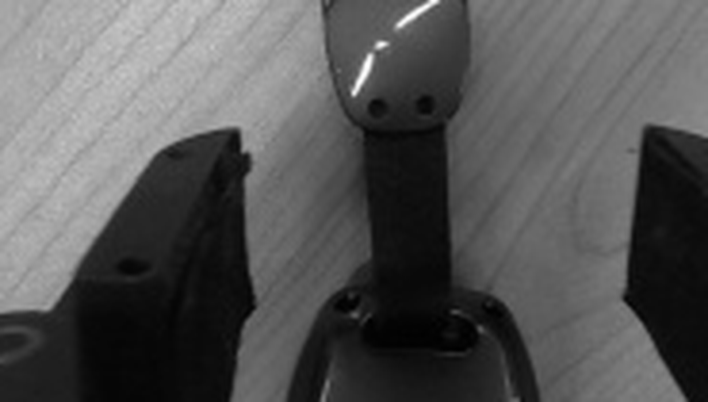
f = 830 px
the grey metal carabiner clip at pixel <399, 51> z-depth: 11.6cm.
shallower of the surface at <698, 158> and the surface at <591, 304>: The surface at <698, 158>.
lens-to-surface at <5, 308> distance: 13.9cm.
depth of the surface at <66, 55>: 12.8cm.
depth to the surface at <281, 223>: 13.3cm.
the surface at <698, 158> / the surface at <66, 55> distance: 9.2cm.
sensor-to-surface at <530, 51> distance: 12.5cm.
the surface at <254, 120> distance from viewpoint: 12.9cm.
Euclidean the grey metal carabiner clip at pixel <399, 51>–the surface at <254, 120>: 2.7cm.
